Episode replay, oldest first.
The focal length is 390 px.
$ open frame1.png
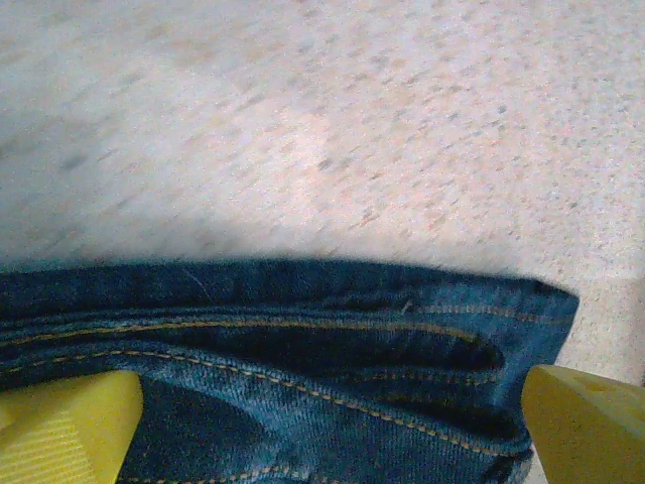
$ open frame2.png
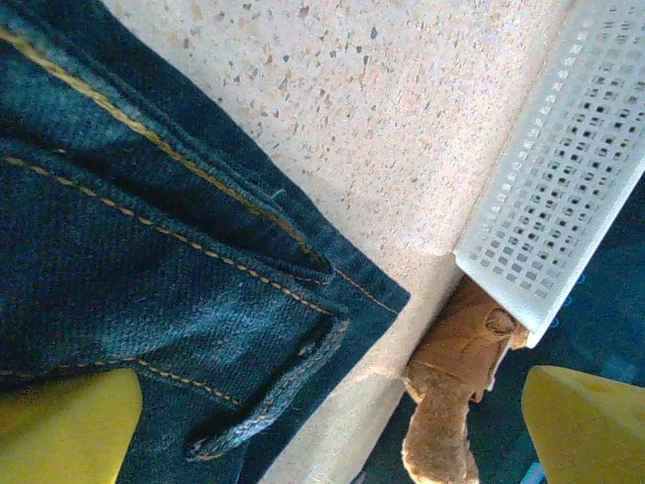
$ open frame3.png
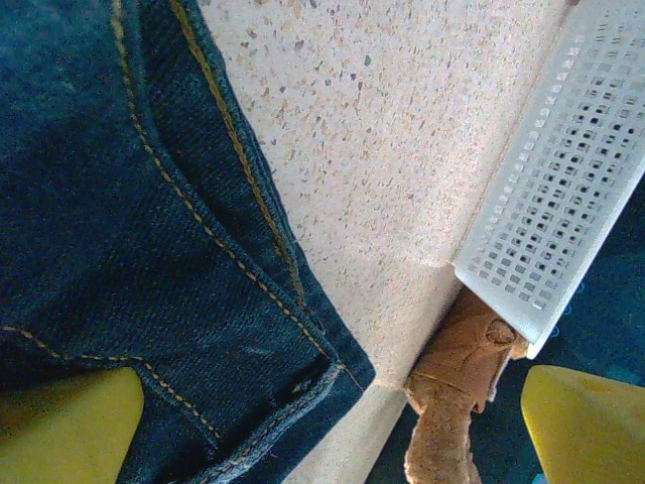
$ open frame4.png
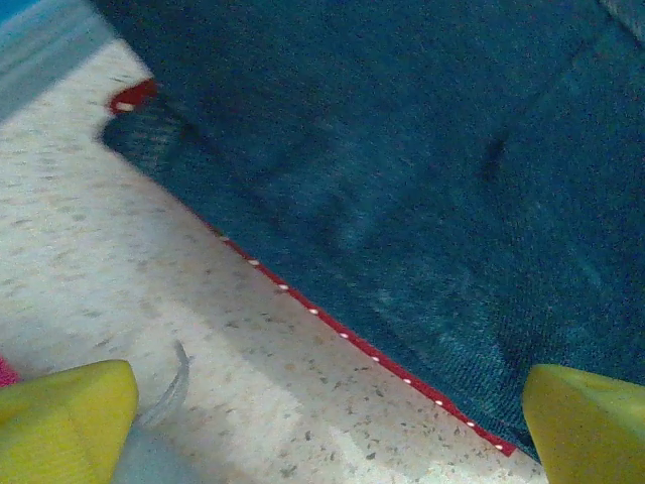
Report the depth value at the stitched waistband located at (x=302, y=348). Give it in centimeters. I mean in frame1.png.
Around 12.6 centimeters.

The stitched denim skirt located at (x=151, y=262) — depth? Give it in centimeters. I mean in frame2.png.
About 8.5 centimeters.

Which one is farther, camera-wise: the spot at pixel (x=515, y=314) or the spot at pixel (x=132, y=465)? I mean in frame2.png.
The spot at pixel (x=515, y=314) is the more distant one.

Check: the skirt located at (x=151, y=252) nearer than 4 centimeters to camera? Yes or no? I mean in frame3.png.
No

